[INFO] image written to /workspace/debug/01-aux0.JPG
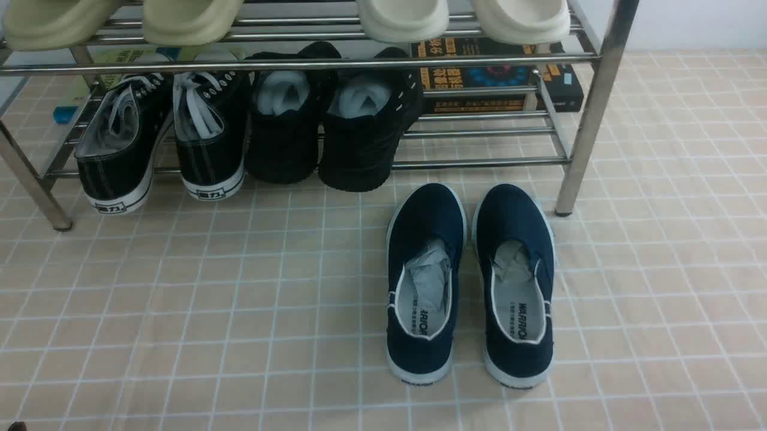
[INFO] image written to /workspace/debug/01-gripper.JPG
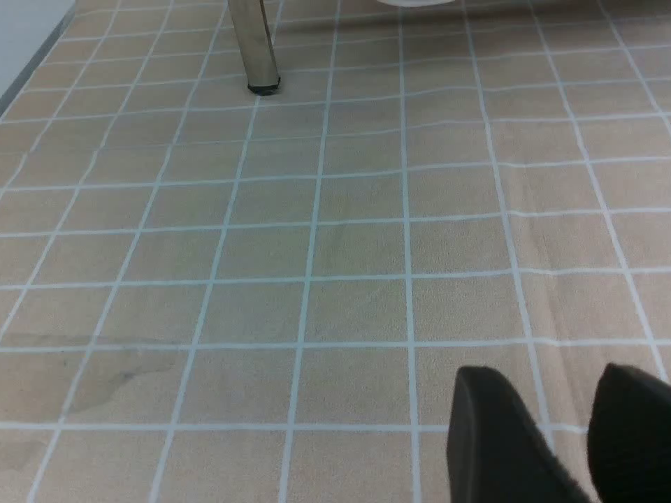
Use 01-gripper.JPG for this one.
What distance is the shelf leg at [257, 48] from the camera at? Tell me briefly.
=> Approximately 41.6 cm.
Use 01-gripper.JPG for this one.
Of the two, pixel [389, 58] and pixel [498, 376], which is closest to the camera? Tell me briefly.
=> Pixel [498, 376] sits closer.
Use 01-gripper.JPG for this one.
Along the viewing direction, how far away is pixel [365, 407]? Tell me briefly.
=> Maybe 25.9 cm.
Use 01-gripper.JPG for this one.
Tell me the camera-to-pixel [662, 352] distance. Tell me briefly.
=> Estimated at 26.5 cm.
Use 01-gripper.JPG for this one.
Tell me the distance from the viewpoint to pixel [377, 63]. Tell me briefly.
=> Estimated at 45.3 cm.
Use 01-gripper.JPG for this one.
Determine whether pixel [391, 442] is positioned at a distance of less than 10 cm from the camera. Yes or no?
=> no
